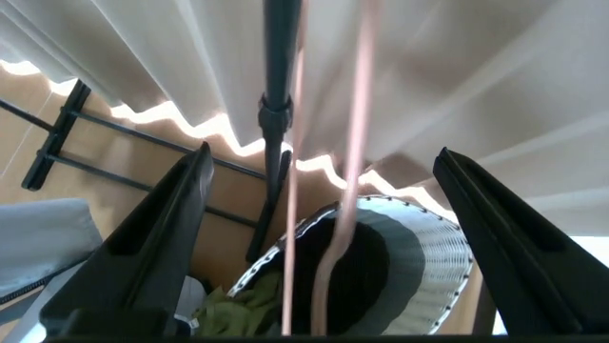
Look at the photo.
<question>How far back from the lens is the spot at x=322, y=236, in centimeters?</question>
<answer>90.8</answer>
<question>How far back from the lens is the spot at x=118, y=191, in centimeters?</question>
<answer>98.9</answer>
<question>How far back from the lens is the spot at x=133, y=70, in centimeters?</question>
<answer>72.8</answer>
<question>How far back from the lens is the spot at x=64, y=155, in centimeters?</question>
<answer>99.3</answer>
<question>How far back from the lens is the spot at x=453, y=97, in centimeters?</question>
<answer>47.7</answer>
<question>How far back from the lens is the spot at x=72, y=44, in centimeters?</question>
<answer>62.6</answer>
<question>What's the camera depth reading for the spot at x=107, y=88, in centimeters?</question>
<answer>84.9</answer>
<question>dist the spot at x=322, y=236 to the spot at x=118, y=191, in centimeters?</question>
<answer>66.5</answer>
